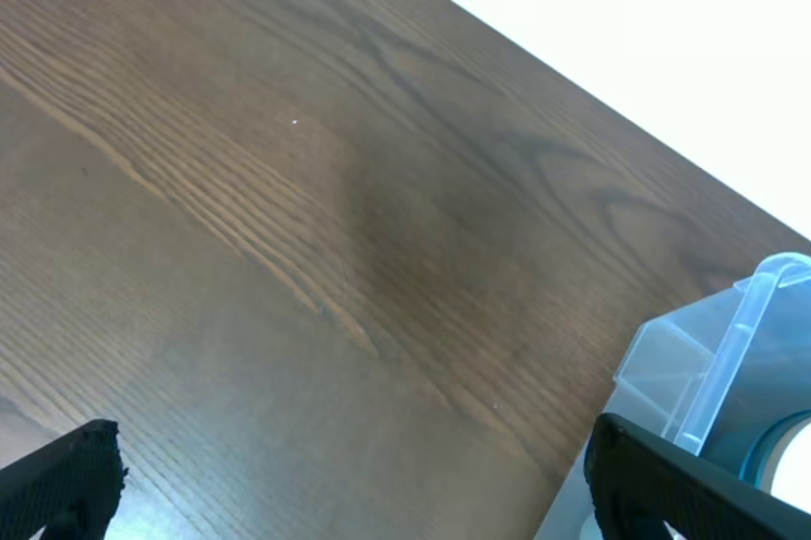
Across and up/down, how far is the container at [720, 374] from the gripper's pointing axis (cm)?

In the gripper's frame, pointing the fingers straight at the container at [720, 374] calls for a shift of 22.6 centimeters to the right and 11.1 centimeters down.

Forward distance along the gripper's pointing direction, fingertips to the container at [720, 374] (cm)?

The approach-axis offset between the TCP and the container at [720, 374] is 16.3 centimeters.

